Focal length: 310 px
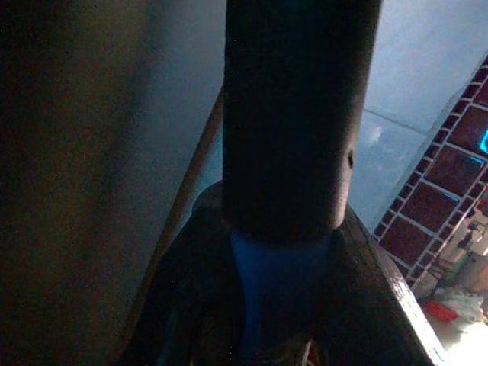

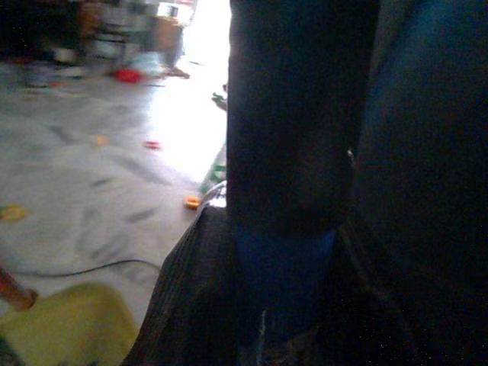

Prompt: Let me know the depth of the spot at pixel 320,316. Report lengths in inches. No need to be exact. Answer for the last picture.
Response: The z-distance from the camera to the spot at pixel 320,316 is 3 inches.

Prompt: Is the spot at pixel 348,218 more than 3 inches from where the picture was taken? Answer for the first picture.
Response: no

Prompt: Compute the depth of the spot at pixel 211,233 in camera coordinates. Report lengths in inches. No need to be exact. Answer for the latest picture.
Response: The range from the camera to the spot at pixel 211,233 is 3 inches.

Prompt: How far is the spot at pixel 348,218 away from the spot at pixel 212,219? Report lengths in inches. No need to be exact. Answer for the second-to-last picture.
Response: The real-world distance between the spot at pixel 348,218 and the spot at pixel 212,219 is approximately 1 inch.

